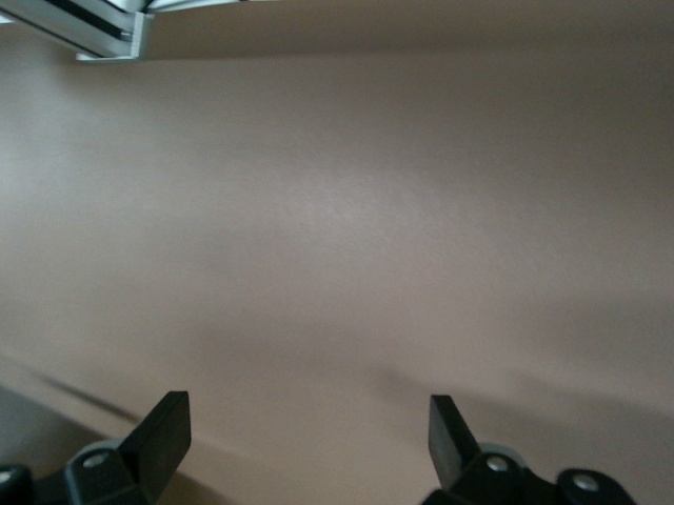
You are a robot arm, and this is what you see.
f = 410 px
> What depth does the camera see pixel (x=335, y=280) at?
about 276 millimeters
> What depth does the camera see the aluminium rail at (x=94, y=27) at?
about 347 millimeters
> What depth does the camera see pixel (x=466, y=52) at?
about 241 millimeters
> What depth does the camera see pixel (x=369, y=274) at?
about 265 millimeters
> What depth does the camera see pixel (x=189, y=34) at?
about 342 millimeters
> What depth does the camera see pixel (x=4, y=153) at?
about 465 millimeters
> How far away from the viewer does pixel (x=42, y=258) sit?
about 428 millimeters
